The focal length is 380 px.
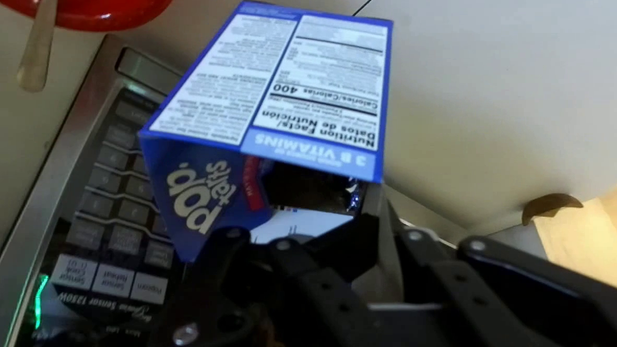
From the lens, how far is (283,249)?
0.12 m

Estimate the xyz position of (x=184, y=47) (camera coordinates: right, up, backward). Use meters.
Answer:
(-0.104, 0.105, -0.317)

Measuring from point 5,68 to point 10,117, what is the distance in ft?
0.23

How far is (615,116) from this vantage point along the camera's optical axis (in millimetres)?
394

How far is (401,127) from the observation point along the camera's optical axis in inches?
15.95

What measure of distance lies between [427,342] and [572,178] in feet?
1.65

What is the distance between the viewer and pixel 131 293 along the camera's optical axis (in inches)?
8.23

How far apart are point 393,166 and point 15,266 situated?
0.37 metres

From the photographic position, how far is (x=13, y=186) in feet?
1.59

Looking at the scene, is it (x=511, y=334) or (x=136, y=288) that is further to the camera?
(x=136, y=288)

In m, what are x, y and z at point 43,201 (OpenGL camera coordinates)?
(-0.140, -0.015, -0.201)

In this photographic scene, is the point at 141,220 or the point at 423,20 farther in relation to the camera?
the point at 423,20

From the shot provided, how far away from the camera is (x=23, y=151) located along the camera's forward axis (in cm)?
42.8

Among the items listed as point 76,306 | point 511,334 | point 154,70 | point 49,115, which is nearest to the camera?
point 511,334

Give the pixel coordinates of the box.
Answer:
(322, 87)

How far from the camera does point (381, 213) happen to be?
0.485 ft

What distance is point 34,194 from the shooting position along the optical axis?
20.0 centimetres

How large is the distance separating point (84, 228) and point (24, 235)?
0.088 ft
